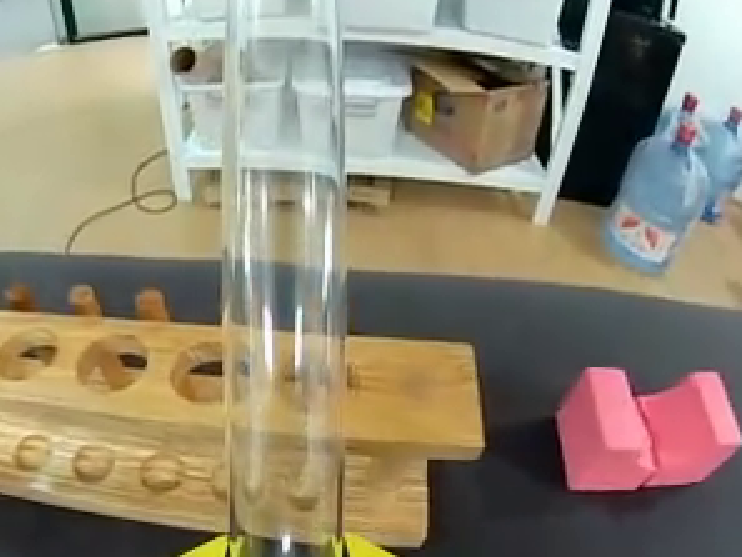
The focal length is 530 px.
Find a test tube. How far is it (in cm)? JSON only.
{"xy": [281, 173], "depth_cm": 9.1}
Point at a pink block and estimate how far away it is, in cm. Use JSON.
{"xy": [603, 435], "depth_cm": 18.6}
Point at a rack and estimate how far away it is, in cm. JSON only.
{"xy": [425, 166], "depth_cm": 142.6}
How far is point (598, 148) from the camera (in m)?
1.433
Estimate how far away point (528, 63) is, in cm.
134.6
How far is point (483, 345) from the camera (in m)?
0.260
